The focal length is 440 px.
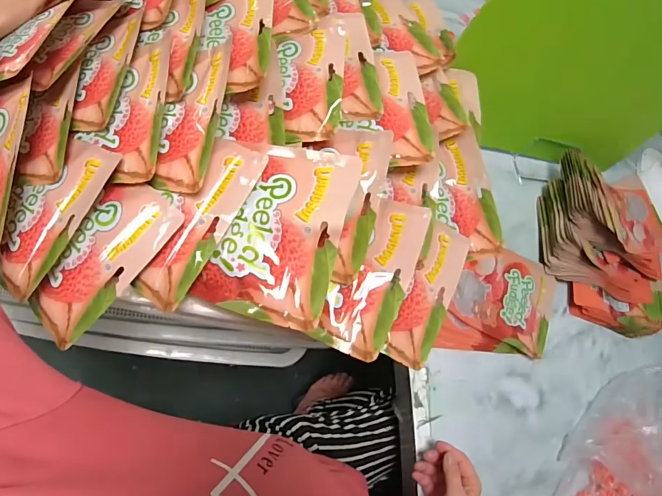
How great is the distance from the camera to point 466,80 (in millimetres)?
542

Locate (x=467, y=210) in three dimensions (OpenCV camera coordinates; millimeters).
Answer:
(155, -40, 480)

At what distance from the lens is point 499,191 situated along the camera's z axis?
77.7cm

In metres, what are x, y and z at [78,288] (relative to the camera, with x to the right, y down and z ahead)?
(-0.207, 0.037, 0.320)

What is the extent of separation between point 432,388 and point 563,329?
0.30 metres

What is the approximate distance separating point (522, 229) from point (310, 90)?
20.39 inches

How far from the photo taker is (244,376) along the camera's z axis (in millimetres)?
1031

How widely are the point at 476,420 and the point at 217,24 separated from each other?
62.9 centimetres

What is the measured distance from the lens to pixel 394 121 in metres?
0.44

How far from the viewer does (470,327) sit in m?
0.64

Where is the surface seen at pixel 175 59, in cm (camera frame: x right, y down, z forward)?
(-14.7, -18.4, 38.0)

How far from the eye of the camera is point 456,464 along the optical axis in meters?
0.51

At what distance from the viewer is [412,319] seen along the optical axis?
1.388 feet

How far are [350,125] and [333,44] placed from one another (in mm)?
91

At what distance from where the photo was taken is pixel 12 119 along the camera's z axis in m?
0.30

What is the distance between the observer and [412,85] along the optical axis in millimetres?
453
